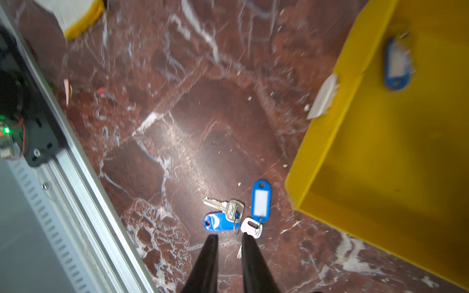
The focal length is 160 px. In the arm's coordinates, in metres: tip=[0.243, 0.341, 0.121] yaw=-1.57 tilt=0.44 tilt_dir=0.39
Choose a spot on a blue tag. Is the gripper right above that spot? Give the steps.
Blue tag: at (261, 188)
Spot straight below the gripper: (246, 186)
Offset right in the picture ≈ 0.019 m
Offset up in the picture ≈ -0.001 m
Picture right, in the arm's axes = (cos(yaw), sin(yaw)) = (cos(-1.57), sin(-1.57)) = (0.001, -1.000)
Picture up, in the arm's axes = (-sin(yaw), cos(yaw)) = (1.000, 0.001)
Move = offset right * picture right + offset up * picture up = 0.019 * (0.001, -1.000) + (-0.001) * (1.000, 0.001) = (-0.001, -0.019) m
New position = tip + move = (0.243, 0.341) + (-0.001, -0.019) = (0.242, 0.322) m
Distance to move = sqrt((-0.001)^2 + (-0.019)^2) = 0.019 m
Lined up (within 0.02 m)? 0.019 < 0.02, so yes
